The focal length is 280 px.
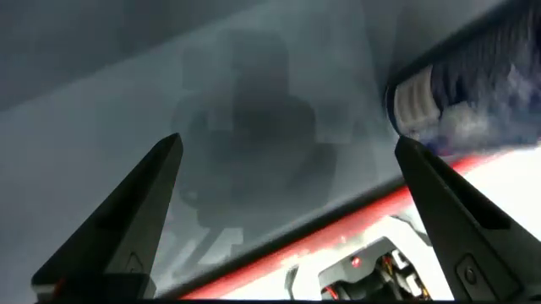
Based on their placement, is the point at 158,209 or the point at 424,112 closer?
the point at 158,209

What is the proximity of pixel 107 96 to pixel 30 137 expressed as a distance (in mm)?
51

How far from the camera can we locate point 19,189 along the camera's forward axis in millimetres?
160

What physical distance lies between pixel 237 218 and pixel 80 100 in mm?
119

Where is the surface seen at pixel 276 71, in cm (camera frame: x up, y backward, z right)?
(5.3, -17.2, 0.3)

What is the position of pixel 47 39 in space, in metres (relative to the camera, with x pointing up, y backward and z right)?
(0.072, -0.170, -0.138)

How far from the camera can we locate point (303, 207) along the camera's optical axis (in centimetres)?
16.3

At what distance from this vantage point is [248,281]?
161mm

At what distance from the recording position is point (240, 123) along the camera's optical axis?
0.168m

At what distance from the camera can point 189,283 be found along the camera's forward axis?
0.158 meters

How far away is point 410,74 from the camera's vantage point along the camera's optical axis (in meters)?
0.156

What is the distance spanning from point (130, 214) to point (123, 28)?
0.140m

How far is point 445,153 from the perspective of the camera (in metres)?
0.146

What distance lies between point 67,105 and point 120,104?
0.105 feet

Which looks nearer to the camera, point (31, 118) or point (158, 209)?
point (158, 209)

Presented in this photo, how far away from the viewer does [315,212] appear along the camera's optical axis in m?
0.163

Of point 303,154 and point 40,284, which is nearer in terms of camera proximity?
point 40,284

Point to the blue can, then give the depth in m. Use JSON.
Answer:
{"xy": [473, 110], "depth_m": 0.113}
